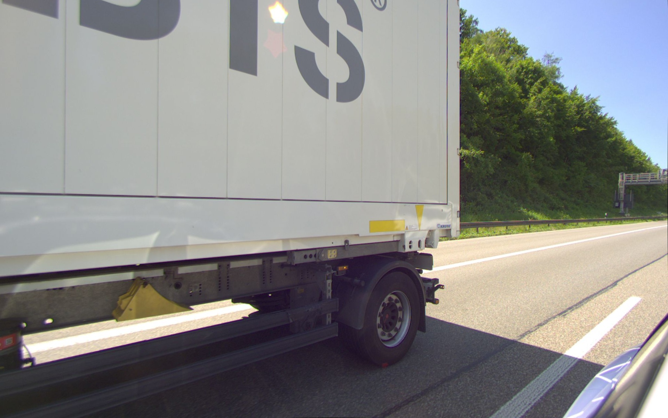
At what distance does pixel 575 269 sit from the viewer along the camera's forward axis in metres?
8.57

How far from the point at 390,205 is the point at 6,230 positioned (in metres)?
2.62

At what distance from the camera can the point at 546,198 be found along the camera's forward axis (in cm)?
4307

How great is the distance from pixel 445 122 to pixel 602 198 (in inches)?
3025

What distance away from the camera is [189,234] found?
2.01 m

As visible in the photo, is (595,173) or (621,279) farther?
(595,173)

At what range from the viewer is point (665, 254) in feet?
38.2

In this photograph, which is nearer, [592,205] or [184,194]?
[184,194]

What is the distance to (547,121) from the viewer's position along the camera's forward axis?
47782 mm

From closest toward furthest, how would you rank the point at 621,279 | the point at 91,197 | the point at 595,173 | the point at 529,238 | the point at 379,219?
the point at 91,197, the point at 379,219, the point at 621,279, the point at 529,238, the point at 595,173

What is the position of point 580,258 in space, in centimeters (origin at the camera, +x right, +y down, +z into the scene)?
(759, 155, 1044)

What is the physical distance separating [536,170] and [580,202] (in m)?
11.4

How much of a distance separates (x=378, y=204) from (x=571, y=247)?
13.6 metres

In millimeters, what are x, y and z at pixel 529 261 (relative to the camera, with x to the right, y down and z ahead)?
(5649, 1536, 9785)

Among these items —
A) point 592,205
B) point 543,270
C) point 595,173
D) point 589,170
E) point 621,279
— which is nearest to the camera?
point 621,279

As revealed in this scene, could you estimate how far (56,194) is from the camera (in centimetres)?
161

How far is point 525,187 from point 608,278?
38.6m

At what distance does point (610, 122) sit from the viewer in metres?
72.7

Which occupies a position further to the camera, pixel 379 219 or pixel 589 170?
pixel 589 170

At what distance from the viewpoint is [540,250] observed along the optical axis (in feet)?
39.7

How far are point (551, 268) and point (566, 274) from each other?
0.77 metres

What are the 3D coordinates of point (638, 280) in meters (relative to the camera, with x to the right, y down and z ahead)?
(6.37, 1.51, 7.14)

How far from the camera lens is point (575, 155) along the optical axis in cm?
6430
